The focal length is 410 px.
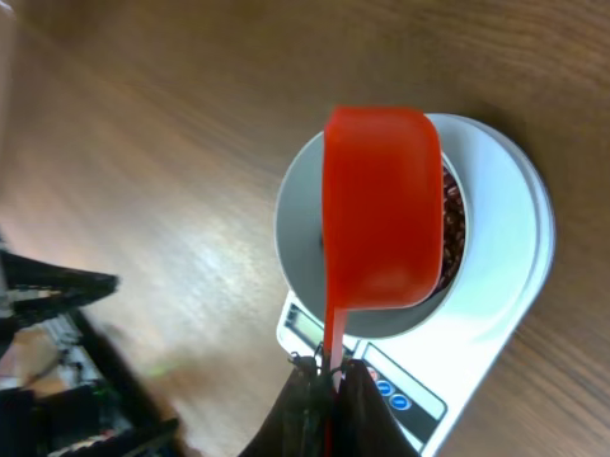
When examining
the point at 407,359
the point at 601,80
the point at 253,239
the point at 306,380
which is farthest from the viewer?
the point at 253,239

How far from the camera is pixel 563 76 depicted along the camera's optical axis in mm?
230

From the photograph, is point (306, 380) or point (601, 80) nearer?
point (306, 380)

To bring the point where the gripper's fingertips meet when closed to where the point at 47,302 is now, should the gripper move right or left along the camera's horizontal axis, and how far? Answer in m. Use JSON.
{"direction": "left", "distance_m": 0.154}

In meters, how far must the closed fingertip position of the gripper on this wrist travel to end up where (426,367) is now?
0.191

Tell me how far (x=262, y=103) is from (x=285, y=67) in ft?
0.128

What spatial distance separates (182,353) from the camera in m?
0.469

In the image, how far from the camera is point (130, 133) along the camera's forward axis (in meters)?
0.530

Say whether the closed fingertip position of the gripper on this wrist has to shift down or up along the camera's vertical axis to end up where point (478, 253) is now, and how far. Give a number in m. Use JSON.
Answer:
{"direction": "up", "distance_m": 0.021}

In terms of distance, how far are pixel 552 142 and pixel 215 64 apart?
32.8cm

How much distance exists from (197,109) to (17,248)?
0.541 meters

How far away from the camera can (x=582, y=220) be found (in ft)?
0.735

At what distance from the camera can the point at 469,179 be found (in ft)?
0.740

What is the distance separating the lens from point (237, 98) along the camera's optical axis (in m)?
0.406

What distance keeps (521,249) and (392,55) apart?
0.569ft

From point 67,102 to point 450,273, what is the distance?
0.638 metres

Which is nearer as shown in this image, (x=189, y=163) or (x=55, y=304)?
(x=55, y=304)

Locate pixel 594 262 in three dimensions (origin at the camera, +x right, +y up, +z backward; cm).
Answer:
(16.5, -1.9, -22.1)

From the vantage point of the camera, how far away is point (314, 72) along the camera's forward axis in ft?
1.137

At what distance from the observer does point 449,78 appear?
273 mm

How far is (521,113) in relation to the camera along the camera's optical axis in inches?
9.62

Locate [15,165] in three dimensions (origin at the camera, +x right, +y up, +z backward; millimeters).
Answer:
(-513, 112, -773)

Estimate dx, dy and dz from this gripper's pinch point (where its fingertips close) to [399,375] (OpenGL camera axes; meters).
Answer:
(0.057, -0.066, -0.182)

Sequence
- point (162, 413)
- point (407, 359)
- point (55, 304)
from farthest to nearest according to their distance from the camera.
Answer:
point (162, 413), point (407, 359), point (55, 304)

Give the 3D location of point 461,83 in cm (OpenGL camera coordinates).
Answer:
(10.5, 9.7, -26.7)

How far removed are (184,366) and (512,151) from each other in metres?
0.399
